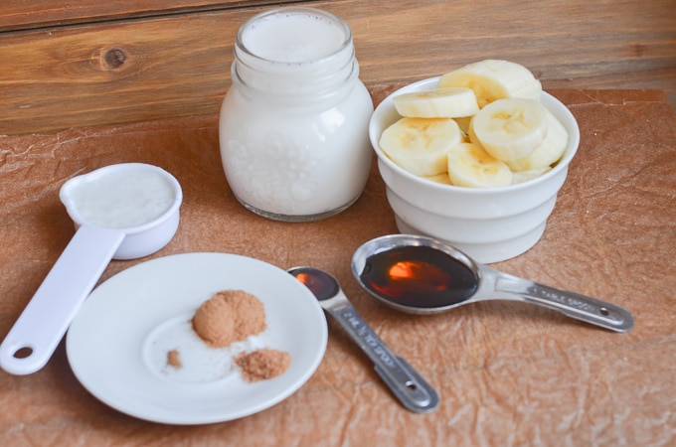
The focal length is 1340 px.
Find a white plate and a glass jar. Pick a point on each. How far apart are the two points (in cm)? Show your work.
White plate: at (163, 325), depth ≈ 52.7 cm
Glass jar: at (296, 116), depth ≈ 56.3 cm
Gap across the image ≈ 10.0 cm
Depth gap = 56.3 − 52.7 = 3.6 cm
Total distance = √(gap across the image² + depth gap²) = √(10.0² + 3.6²) = 10.6 cm
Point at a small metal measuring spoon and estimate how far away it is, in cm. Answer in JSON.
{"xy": [461, 282], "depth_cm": 53.9}
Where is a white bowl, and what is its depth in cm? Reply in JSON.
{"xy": [472, 207], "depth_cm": 54.1}
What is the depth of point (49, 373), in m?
0.514
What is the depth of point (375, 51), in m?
0.675
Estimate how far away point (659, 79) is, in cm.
71.1
